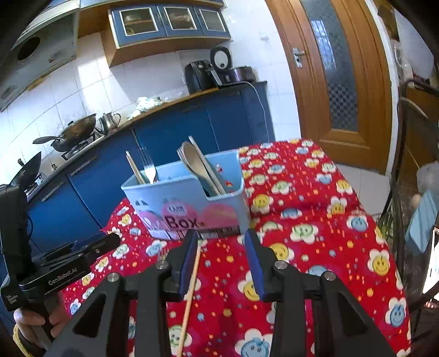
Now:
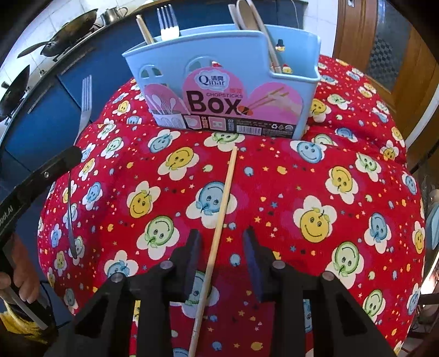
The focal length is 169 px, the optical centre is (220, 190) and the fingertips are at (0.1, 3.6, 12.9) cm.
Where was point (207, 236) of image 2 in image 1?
[183, 304]
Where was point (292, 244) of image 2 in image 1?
[239, 303]
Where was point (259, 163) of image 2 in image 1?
[215, 257]
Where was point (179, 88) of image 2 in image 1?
[160, 214]
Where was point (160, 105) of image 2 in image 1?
[150, 224]
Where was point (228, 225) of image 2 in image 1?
[196, 296]
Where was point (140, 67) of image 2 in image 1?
[134, 199]
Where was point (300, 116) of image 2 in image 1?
[239, 218]
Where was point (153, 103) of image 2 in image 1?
[146, 223]
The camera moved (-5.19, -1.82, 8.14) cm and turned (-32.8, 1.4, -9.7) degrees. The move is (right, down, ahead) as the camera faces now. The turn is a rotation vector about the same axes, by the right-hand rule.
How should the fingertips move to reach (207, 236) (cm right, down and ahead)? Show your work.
In image 1: (183, 304)
Lens distortion: too large to triangulate
Depth ≈ 12.8 cm
Right of the camera = (x - centre x) * depth / focal length = (207 - 220) * 12.8 / 169 = -1.0 cm
Down from the camera = (y - centre y) * depth / focal length = (236 - 190) * 12.8 / 169 = 3.5 cm
From the fingertips = (right, down, depth) - fingertips = (-1.0, 3.5, 12.8) - (0.1, 3.6, 12.9) = (-1.1, -0.1, -0.1) cm
Is that point where the fingertips would close? yes
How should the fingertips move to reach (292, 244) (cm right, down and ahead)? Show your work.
In image 1: (239, 303)
Lens distortion: too large to triangulate
Depth ≈ 11.4 cm
Right of the camera ≈ 5.5 cm
Down from the camera ≈ 4.0 cm
From the fingertips = (right, down, depth) - fingertips = (5.5, 4.0, 11.4) - (0.1, 3.6, 12.9) = (5.4, 0.4, -1.5) cm
Is that point where the fingertips would close? no
